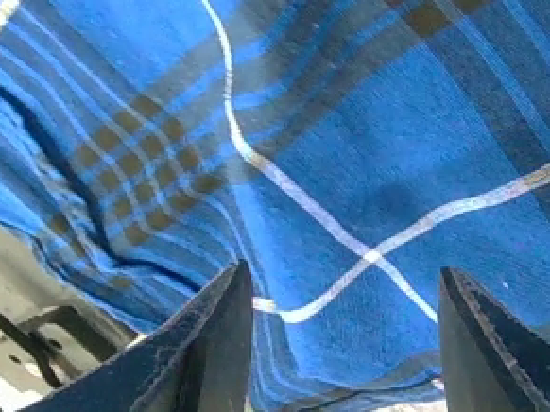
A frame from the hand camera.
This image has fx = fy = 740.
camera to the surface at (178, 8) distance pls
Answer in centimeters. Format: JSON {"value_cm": 16}
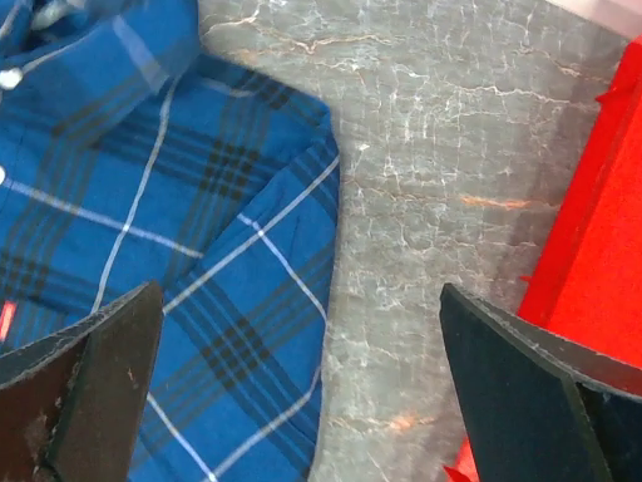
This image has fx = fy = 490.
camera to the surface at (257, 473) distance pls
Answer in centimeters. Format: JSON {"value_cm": 33}
